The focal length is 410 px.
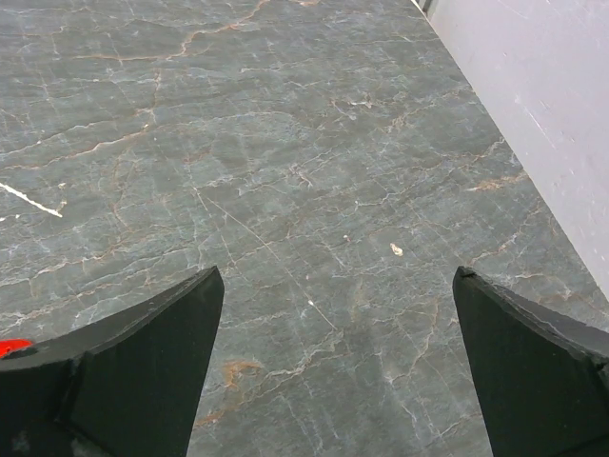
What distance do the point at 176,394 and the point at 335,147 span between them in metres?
0.23

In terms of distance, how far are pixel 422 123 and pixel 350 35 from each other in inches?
5.32

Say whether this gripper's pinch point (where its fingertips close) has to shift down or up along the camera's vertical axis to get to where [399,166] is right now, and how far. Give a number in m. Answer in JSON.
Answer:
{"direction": "up", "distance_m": 0.066}

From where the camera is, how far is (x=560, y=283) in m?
0.27

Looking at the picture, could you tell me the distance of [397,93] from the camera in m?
0.37

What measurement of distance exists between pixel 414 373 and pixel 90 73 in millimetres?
306

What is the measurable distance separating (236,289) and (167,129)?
5.28 inches

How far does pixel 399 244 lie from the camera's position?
27.0 centimetres

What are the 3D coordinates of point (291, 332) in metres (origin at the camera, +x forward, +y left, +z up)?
(0.223, 0.006, -0.056)

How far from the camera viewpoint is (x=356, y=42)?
16.24 inches

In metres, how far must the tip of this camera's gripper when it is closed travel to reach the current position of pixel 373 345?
0.09

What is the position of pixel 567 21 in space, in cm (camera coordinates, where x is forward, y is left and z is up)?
(33.6, -22.9, 18.0)

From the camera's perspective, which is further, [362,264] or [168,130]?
[168,130]

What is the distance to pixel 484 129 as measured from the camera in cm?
36.5

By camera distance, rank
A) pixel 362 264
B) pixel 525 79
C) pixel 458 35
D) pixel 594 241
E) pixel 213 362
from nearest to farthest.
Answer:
pixel 213 362, pixel 362 264, pixel 594 241, pixel 525 79, pixel 458 35

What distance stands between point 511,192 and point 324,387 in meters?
0.22

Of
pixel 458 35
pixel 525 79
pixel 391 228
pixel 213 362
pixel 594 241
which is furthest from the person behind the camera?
pixel 458 35

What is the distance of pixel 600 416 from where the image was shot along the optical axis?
6.2cm

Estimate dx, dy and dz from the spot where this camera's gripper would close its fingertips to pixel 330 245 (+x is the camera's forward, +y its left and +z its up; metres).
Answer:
(0.112, -0.005, 0.007)

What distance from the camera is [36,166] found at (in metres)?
0.26

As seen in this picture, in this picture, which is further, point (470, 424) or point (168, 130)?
point (168, 130)

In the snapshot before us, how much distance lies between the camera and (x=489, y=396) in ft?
0.37

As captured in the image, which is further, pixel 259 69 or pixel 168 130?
pixel 259 69

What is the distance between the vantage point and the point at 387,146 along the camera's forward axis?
32.6 cm

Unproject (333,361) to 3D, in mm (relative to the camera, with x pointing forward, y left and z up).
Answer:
(217, -16, -70)

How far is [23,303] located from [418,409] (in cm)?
20.4

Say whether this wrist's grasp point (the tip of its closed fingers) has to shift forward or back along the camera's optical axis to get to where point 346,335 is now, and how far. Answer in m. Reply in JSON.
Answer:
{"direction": "forward", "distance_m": 0.078}
